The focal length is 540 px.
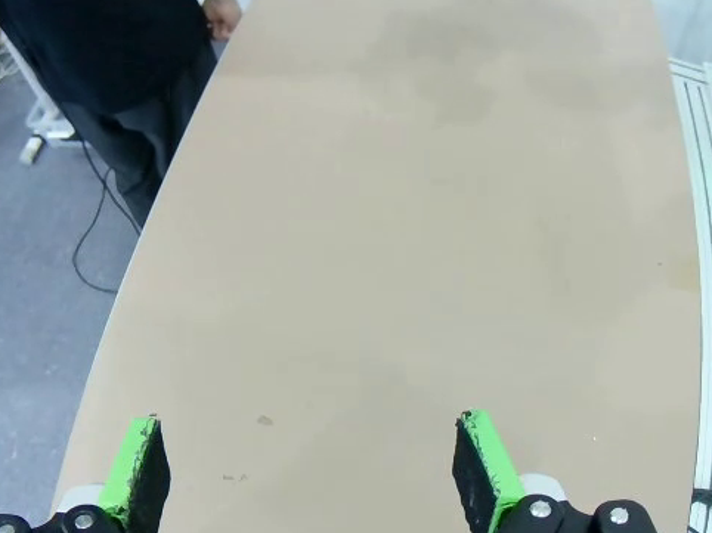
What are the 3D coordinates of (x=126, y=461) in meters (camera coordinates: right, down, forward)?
(-0.051, 0.043, 0.106)

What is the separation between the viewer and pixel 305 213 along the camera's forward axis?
54.1 centimetres

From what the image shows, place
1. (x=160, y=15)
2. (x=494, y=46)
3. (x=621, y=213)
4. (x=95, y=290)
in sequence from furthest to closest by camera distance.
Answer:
(x=95, y=290)
(x=160, y=15)
(x=494, y=46)
(x=621, y=213)

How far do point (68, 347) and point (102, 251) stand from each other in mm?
330

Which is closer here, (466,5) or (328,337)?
(328,337)

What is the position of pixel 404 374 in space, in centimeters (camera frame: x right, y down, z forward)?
(4.3, 9.5, 46.6)

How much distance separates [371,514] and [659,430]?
27.6cm

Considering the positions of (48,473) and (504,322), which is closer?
(504,322)

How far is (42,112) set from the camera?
6.065ft

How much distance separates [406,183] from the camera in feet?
1.80

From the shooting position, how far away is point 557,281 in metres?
0.49

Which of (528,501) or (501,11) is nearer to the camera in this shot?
(528,501)

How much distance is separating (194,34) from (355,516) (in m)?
0.79

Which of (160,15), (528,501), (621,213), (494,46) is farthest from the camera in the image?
(160,15)

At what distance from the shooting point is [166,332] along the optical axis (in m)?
0.50

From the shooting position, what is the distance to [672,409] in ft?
1.42

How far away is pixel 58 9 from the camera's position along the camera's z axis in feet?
2.11

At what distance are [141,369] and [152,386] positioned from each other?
0.02 metres

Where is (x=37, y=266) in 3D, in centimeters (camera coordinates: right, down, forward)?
(-107.3, -1.3, 158.9)

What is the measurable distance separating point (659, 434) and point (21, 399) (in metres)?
1.65

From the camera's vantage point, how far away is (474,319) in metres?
0.48

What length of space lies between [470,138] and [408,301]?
205mm

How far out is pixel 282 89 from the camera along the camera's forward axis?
2.025 ft
